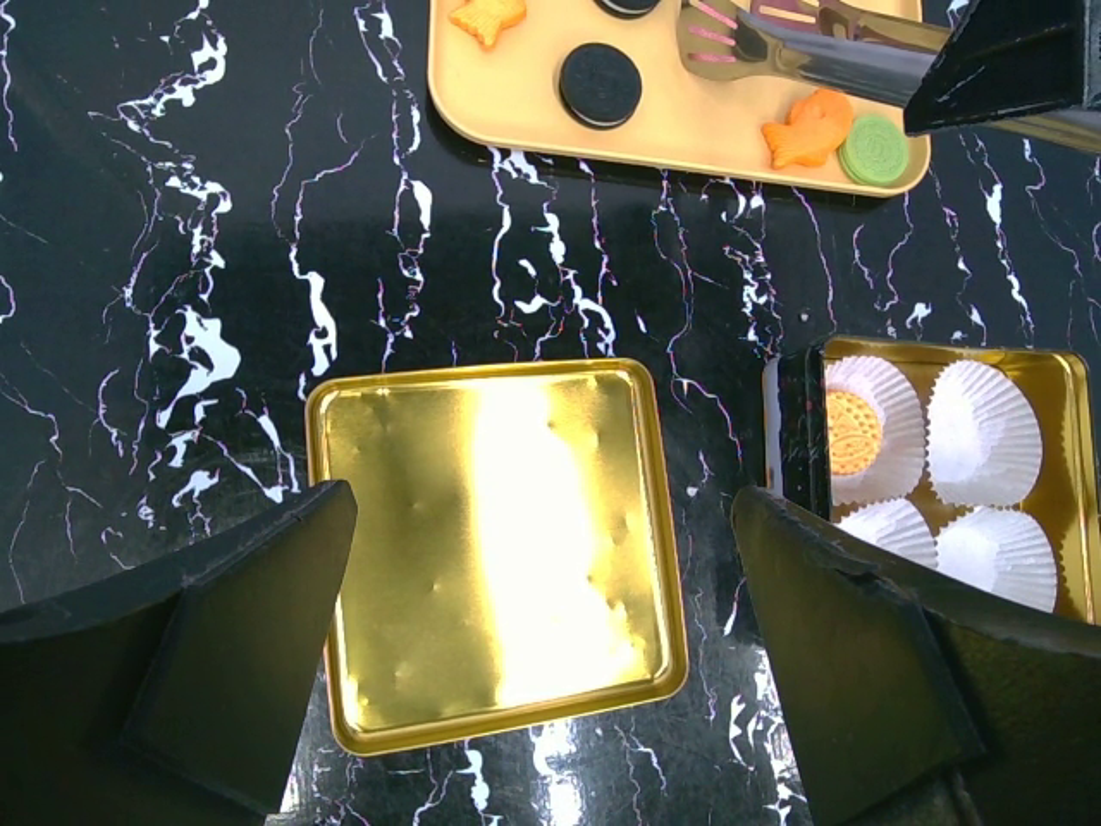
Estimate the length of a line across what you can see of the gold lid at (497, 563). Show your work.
Real size ≈ 18.0 cm
Endpoints: (478, 367), (513, 728)
Size in the image = √((513 - 478)² + (728 - 367)²) = 363 px
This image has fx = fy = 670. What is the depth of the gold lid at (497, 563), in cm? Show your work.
Depth = focal length · real size / size in the image = 670 · 18.0 / 363 = 33.2 cm
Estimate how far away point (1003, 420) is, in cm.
38.8
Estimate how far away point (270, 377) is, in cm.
32.3
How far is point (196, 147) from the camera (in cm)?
32.8
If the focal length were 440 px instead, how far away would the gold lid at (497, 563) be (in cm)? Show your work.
Depth = focal length · real size / size in the image = 440 · 18.0 / 363 = 21.8 cm
